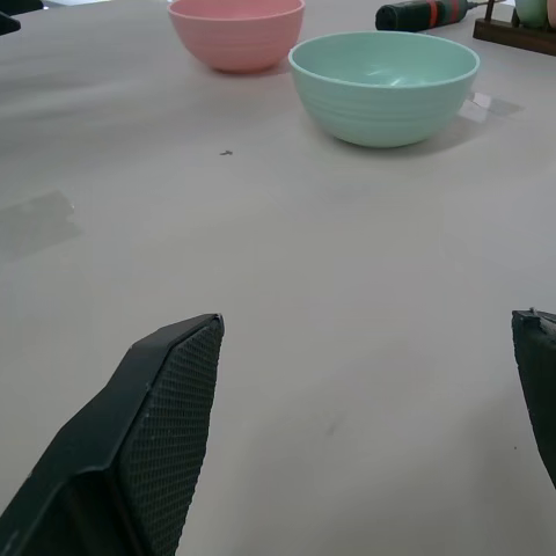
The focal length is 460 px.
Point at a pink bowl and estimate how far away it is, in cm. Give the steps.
Location: (234, 35)
Endpoints: (180, 36), (298, 36)
Size in pixels = 298 - 180 = 118 px
Actual size ~ 10.6 cm
Depth = focal length * actual size / size in pixels = 460 * 10.6 / 118 = 41.3 cm
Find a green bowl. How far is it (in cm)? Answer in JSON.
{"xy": [419, 74], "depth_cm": 35.9}
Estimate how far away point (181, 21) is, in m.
0.391
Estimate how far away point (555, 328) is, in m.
0.085
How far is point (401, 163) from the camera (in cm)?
31.0
